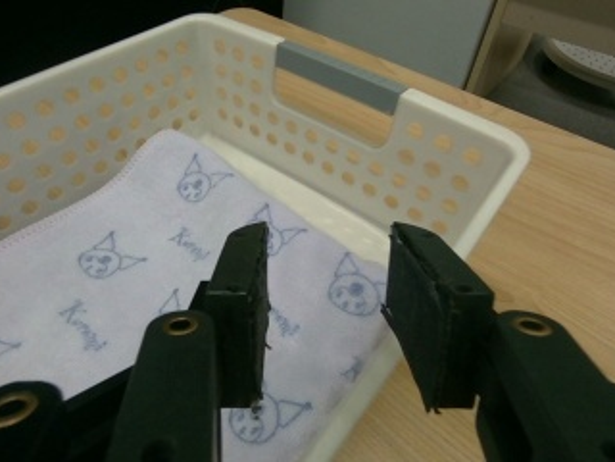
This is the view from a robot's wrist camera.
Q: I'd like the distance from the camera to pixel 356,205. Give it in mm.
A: approximately 251 millimeters
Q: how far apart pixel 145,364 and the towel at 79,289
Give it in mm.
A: approximately 138 millimeters
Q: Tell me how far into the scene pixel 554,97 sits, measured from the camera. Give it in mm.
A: approximately 1477 millimeters
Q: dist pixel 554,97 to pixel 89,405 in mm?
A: approximately 1744 millimeters
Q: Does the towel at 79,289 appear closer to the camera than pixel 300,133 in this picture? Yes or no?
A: yes
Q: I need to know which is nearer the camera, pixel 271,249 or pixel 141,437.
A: pixel 141,437
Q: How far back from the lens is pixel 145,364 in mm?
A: approximately 61 millimeters
